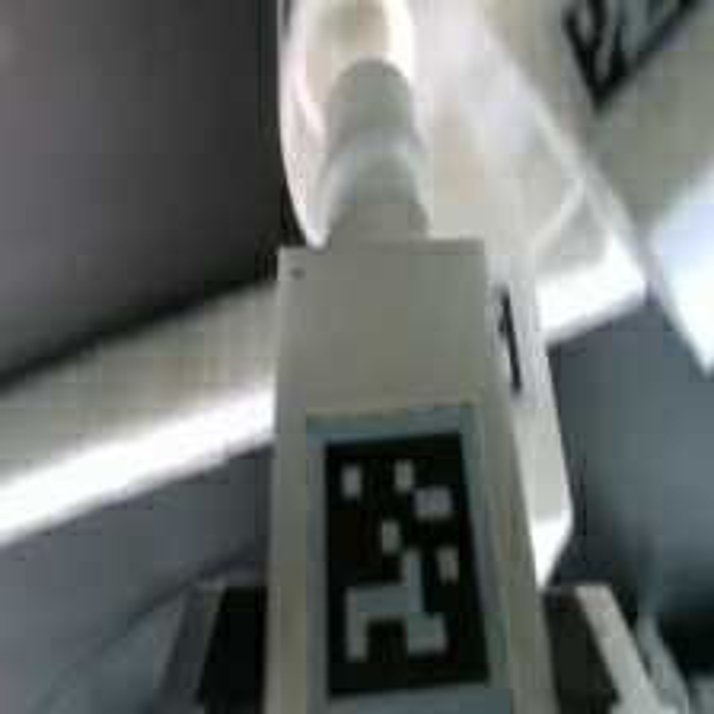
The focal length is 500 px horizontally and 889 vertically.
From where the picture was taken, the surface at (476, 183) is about 18.2 centimetres away.
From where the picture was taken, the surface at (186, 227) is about 19.3 centimetres away.
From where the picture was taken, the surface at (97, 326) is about 21.1 centimetres away.
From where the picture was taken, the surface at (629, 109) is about 9.7 centimetres away.
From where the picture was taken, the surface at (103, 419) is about 20.3 centimetres away.
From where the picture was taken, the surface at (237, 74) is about 16.6 centimetres away.
